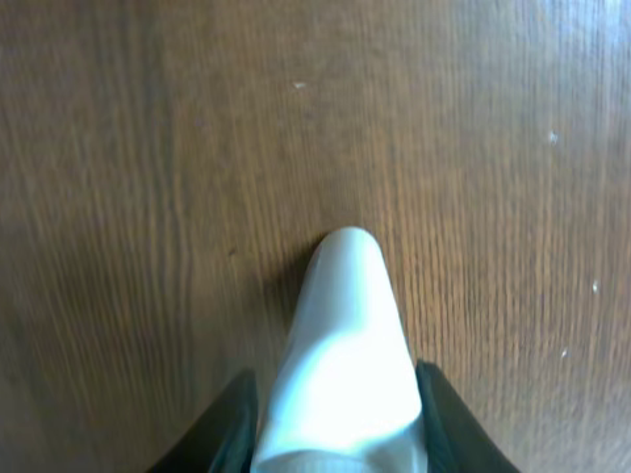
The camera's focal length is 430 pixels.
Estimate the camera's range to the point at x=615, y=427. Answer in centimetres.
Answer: 17.1 cm.
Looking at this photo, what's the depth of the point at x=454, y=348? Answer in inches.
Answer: 6.6 in.
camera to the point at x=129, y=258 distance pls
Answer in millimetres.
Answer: 171 mm.
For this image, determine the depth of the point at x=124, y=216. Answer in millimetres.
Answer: 166 mm.
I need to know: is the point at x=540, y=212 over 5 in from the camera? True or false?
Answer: True.
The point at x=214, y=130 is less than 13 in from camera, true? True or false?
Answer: True.
